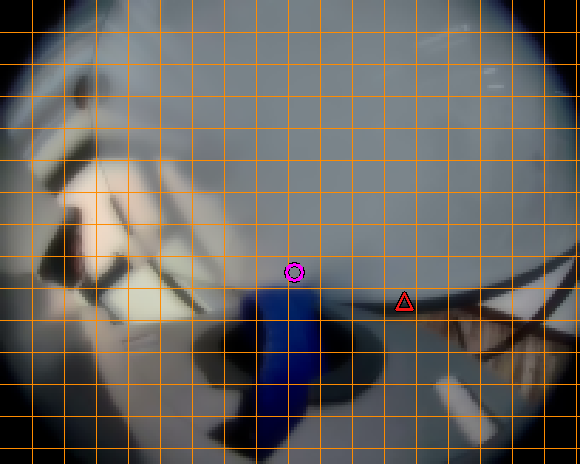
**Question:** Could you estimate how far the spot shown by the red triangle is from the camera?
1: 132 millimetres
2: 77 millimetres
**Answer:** 2

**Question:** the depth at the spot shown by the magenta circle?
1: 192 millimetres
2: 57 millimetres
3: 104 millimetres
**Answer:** 3

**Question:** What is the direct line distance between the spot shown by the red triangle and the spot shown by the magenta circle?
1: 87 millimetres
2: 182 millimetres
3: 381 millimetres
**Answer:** 1

